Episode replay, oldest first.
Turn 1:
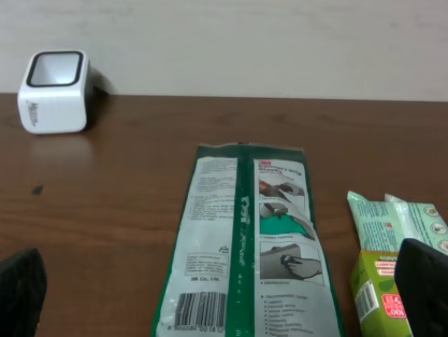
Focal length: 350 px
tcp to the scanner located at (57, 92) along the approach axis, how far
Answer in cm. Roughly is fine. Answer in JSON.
{"answer_cm": 39}

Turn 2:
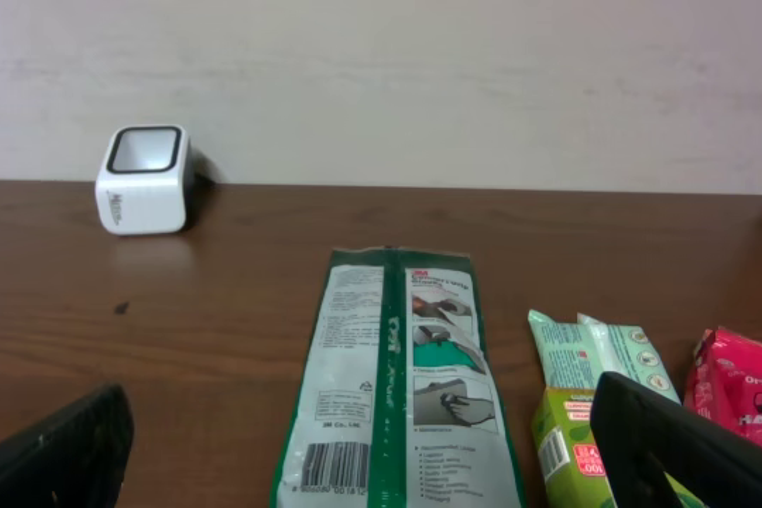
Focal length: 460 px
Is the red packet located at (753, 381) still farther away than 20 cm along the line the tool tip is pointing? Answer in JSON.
{"answer": false}

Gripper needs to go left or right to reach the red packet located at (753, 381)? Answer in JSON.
{"answer": "right"}

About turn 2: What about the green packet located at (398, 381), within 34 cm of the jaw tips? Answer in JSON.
{"answer": true}

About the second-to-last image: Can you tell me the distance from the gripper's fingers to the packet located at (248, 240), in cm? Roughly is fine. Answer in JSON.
{"answer_cm": 22}

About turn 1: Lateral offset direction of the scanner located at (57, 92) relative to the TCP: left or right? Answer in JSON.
{"answer": "left"}

